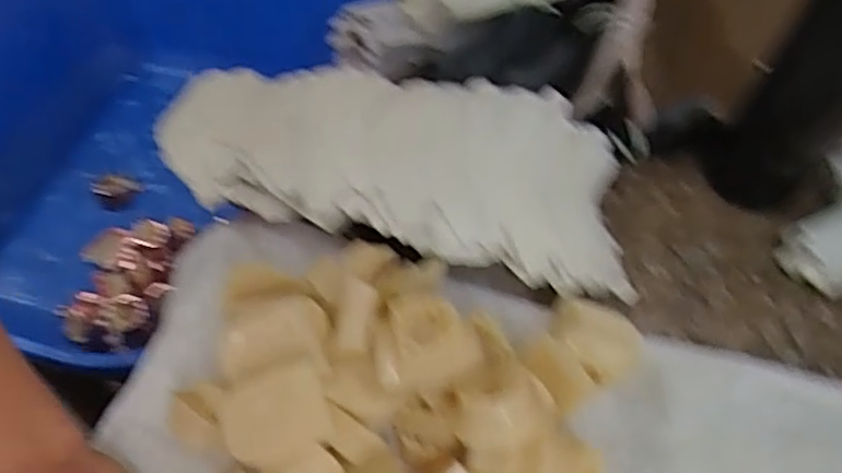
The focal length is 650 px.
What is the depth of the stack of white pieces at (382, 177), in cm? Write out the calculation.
Edge pixels: (155, 126), (603, 213)
Physical span ≈ 30.1 cm
Apparent span = √((603 - 155)² + (213 - 126)²) = 456 px
Distance from the camera = focal length × physical span / apparent span = 650 × 30.1 / 456 = 42.9 cm
